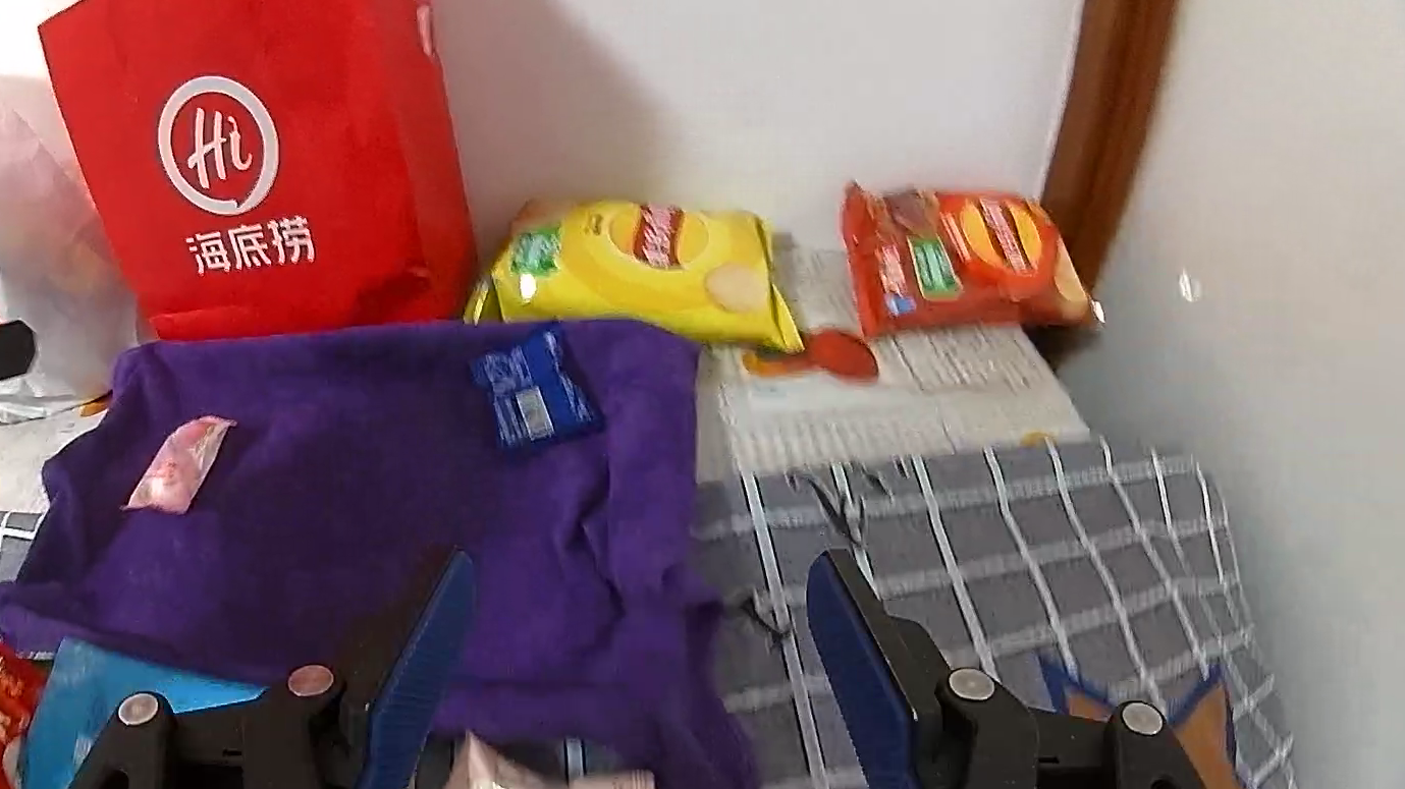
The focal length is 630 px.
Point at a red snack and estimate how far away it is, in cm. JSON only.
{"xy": [931, 258], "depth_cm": 37.2}
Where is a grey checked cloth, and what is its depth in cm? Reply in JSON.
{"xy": [1084, 557], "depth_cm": 24.5}
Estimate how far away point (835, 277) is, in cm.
43.3
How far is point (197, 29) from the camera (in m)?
0.215
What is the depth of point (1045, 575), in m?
0.240
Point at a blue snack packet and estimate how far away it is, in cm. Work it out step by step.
Pixel: (540, 405)
Opposite edges: (514, 347), (553, 440)
Apparent size = sqrt((553 - 514)^2 + (440 - 347)^2) = 101 px
Actual size: about 5.1 cm
Distance = focal length * actual size / apparent size = 630 * 5.1 / 101 = 31.8 cm
